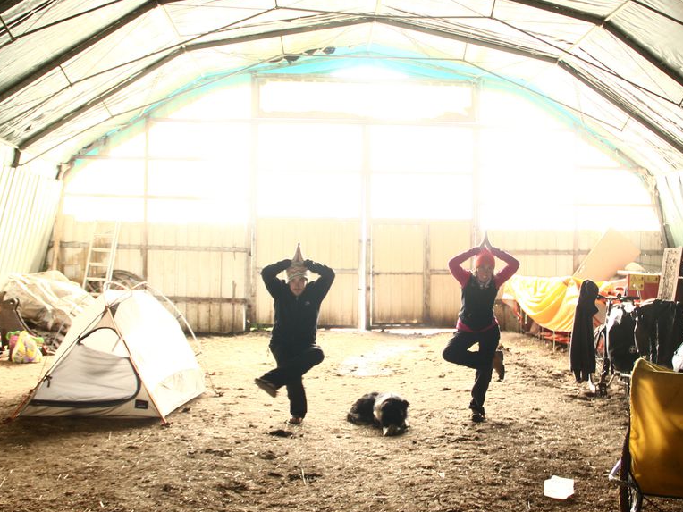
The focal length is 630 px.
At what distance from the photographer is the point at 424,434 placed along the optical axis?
5.12 meters

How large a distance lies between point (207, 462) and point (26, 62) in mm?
5756

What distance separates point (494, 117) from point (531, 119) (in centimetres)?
73

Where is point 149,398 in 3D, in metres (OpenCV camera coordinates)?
(-1.69, 1.26, 5.53)

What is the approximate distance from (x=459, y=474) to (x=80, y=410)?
11.2 ft

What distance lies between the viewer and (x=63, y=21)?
7.15 m

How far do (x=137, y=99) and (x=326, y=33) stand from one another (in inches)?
137

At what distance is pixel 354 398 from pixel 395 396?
126cm

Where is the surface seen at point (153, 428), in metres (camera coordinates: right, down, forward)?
(-1.59, 1.46, 5.31)

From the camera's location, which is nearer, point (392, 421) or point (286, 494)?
point (286, 494)

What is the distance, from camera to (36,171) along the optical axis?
34.3 ft

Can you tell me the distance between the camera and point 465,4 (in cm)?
891

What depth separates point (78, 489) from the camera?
3.93 m

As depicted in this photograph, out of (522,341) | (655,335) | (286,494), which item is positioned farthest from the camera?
(522,341)

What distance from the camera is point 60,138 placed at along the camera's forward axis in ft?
34.1

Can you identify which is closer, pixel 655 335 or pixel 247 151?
pixel 655 335

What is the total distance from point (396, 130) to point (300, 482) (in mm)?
9037

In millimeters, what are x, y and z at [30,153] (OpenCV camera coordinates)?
(-4915, -1626, 10053)

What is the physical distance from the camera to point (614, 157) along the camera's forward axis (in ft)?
39.8

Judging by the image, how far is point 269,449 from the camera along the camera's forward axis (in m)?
4.76

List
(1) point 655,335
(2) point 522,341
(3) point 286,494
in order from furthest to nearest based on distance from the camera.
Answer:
(2) point 522,341
(1) point 655,335
(3) point 286,494

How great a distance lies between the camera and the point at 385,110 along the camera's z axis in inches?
479

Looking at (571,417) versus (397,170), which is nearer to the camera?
(571,417)
